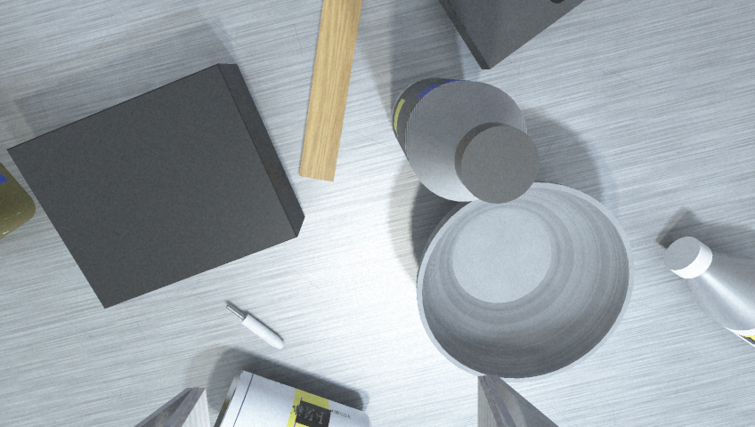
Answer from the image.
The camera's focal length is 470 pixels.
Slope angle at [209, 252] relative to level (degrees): 0
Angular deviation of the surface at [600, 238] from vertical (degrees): 24
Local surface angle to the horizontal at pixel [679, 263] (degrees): 89
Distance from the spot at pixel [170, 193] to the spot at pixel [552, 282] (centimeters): 29.9
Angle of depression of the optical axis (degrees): 73
